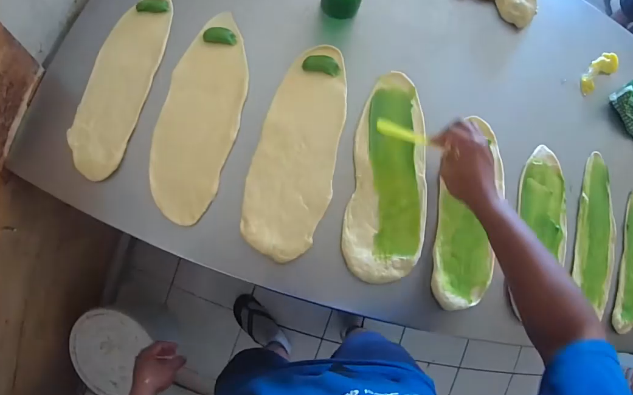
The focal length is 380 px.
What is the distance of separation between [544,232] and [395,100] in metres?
0.373

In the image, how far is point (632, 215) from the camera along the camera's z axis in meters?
0.667

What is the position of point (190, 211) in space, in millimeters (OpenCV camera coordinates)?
(-190, 25, 545)

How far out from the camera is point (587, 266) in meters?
0.616

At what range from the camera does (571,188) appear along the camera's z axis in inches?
25.58

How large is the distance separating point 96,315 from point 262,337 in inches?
24.12

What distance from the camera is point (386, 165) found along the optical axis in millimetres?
588

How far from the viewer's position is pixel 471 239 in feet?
1.927

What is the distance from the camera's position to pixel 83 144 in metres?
0.524

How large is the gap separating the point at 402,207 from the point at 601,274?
0.504 metres

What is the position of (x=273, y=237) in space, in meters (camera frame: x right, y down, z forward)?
(-0.063, 0.060, 0.547)

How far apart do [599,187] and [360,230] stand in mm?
569

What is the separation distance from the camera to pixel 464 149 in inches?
18.51

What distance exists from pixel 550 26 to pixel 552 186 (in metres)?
0.399

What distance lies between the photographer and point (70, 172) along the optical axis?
558 millimetres

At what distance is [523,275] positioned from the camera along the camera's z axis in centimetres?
39.4

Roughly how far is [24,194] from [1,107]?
23.9 centimetres

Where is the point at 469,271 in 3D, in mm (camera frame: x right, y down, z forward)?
(252, 129, 575)
